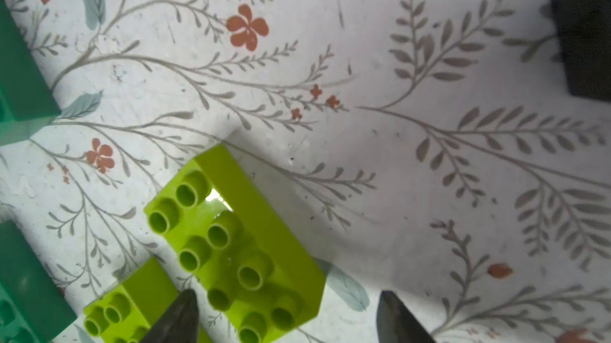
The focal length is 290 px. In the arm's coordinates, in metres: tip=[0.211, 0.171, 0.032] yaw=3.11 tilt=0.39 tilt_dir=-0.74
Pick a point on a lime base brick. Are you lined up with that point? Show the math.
Lime base brick: at (234, 243)
Where the gripper would land: (293, 301)
Offset right in the image ≈ -0.022 m
Offset up in the image ≈ 0.017 m
Image right, in the arm's axes = (cos(yaw), sin(yaw)) = (cos(3.11), sin(3.11)) = (-1.000, 0.032)
Image up, in the arm's axes = (-sin(yaw), cos(yaw)) = (-0.032, -1.000)
Move = offset right × image right + offset up × image up = -0.022 × (-1.000, 0.032) + 0.017 × (-0.032, -1.000) = (0.021, -0.018) m
Goal = tip + move = (0.211, 0.171) + (0.021, -0.018) = (0.232, 0.153) m
Distance to move = √(0.021² + (-0.018)²) = 0.028 m
Lined up (within 0.02 m)? 0.028 ≥ 0.02, so no
